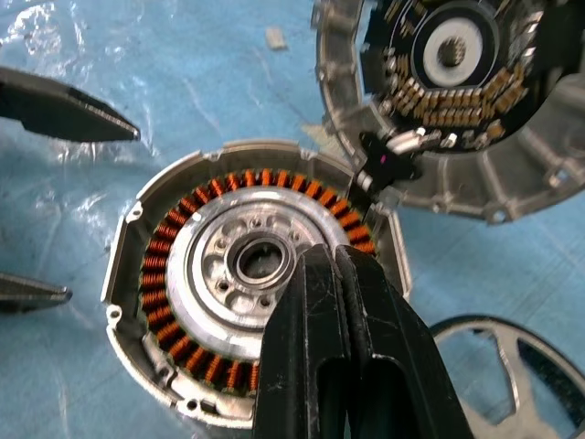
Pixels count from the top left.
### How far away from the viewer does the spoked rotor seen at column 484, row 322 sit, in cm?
~10.6 centimeters.

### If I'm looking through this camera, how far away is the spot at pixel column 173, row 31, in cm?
~22.5 centimeters.

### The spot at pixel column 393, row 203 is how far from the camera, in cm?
~11.6 centimeters.

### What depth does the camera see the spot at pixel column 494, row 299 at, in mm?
~139 millimeters.

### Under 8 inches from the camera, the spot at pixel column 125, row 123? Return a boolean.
True

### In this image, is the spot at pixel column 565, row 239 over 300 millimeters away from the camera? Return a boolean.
False

